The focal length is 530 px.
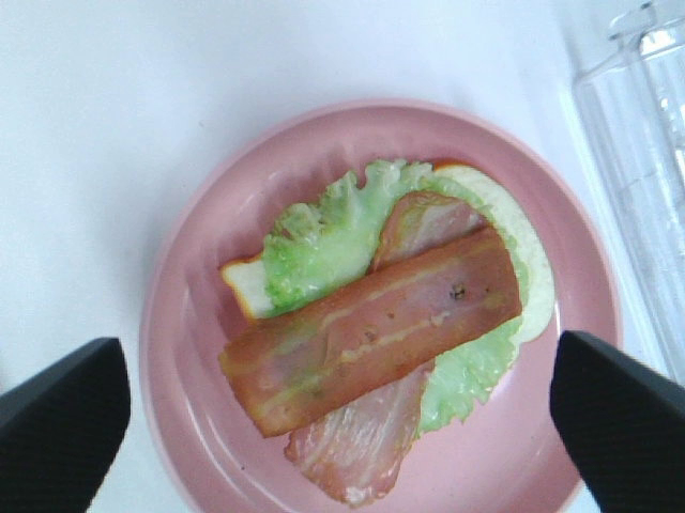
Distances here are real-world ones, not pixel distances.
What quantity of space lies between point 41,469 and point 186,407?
13.5 cm

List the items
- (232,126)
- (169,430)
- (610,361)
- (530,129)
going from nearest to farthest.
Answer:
(610,361) < (169,430) < (232,126) < (530,129)

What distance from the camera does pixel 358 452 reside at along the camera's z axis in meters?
0.220

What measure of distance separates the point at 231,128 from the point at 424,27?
105mm

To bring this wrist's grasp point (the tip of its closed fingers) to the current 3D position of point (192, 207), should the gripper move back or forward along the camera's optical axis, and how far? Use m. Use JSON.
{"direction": "forward", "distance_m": 0.085}

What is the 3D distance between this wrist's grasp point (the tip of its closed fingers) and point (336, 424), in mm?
108

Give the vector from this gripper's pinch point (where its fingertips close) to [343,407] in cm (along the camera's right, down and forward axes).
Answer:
(0.1, 4.0, 9.7)

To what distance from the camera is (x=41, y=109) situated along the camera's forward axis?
224 millimetres

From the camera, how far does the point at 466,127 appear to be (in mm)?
229

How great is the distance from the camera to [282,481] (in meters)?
0.233

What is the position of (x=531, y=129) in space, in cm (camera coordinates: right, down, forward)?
(9.7, -5.2, 26.9)

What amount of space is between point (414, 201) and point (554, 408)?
0.378ft

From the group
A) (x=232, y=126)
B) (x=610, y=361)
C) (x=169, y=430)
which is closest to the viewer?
(x=610, y=361)

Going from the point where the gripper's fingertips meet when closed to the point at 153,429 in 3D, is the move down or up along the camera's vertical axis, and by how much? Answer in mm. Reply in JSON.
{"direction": "down", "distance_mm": 46}

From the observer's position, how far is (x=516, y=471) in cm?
25.2

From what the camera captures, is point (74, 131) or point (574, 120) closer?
point (74, 131)

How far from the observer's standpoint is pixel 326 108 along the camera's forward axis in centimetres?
21.4

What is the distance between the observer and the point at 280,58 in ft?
0.797

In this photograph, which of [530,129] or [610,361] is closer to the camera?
[610,361]

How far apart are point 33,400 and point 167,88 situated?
17.4cm

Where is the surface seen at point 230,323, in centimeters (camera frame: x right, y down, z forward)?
(-4.8, 4.0, 23.3)

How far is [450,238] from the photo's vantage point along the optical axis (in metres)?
0.222

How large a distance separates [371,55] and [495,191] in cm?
8.7

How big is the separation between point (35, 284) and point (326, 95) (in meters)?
0.151

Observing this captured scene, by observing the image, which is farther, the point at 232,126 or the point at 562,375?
the point at 232,126

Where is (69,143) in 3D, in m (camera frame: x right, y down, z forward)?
(-0.115, -0.038, 0.226)

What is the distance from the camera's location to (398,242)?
22.1 centimetres
